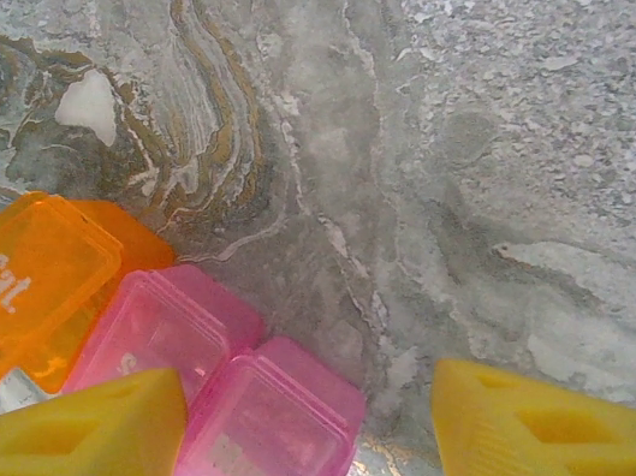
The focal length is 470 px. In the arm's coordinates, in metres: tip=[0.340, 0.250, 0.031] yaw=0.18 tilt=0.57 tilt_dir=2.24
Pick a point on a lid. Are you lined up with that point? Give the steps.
Lid: pixel (1, 290)
Where the gripper would land: (306, 385)
Gap right in the picture ≈ -0.055 m
Gap up in the picture ≈ 0.020 m
Picture right, in the arm's axes = (cos(yaw), sin(yaw)) = (cos(0.18), sin(0.18)) = (0.984, 0.179)
Picture up, in the arm's axes = (-sin(yaw), cos(yaw)) = (-0.179, 0.984)
Move = gap right × picture right + gap up × picture up = -0.055 × (0.984, 0.179) + 0.020 × (-0.179, 0.984) = (-0.058, 0.010) m
New position = tip + move = (0.340, 0.250) + (-0.058, 0.010) = (0.282, 0.260) m
Length of the move = √((-0.058)² + 0.010²) = 0.059 m
Lined up (within 0.02 m)? 0.059 ≥ 0.02, so no
